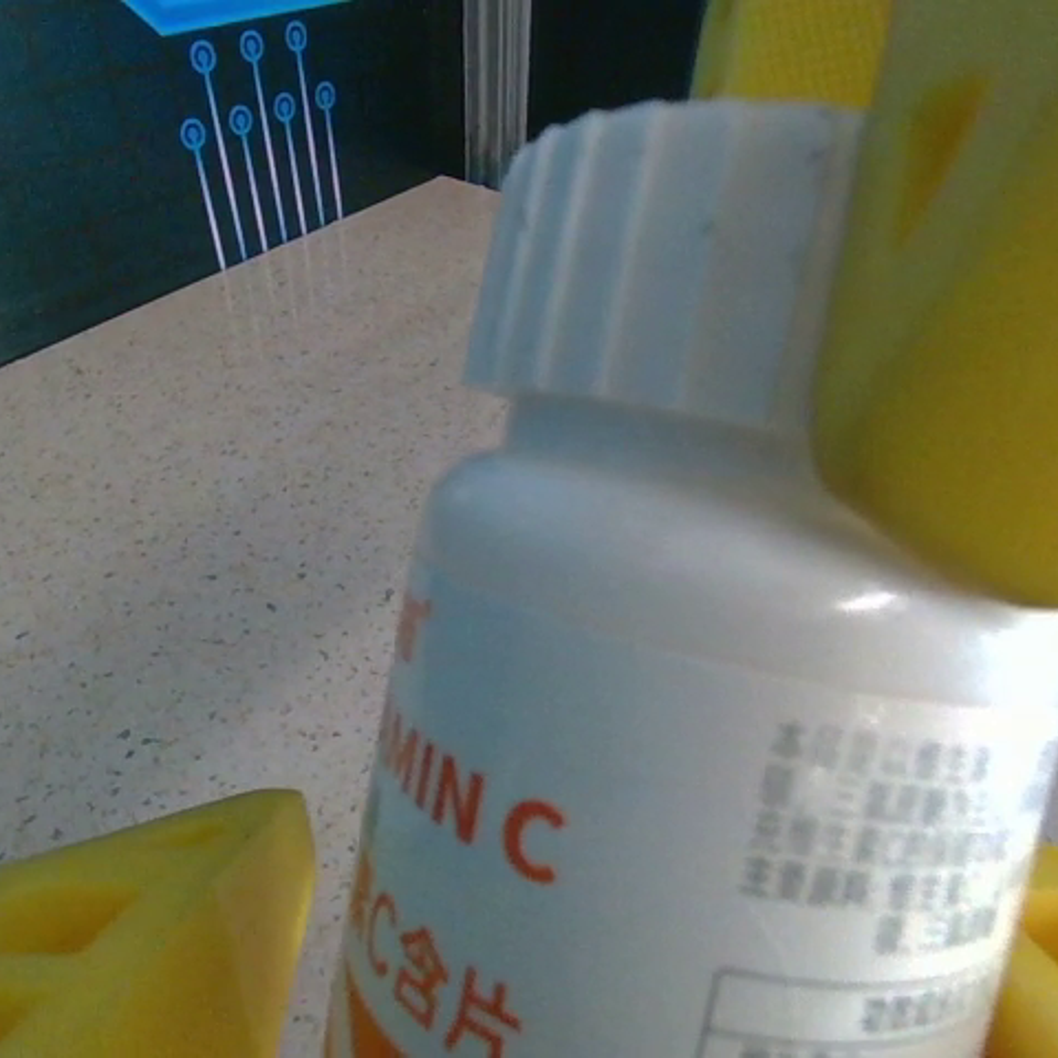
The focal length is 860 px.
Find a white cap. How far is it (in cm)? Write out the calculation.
Position in the image: (664, 252)
Edges: (641, 407), (682, 103)
Apparent size = √((682 − 641)² + (407 − 103)²) = 307 px
True size ≈ 1.5 cm
Depth = focal length × true size ÷ apparent size = 860 × 1.5 ÷ 307 = 4.2 cm
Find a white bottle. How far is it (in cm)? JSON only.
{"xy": [713, 772], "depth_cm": 4.2}
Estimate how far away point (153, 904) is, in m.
0.063
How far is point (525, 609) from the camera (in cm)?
4.4
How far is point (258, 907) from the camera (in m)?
0.074
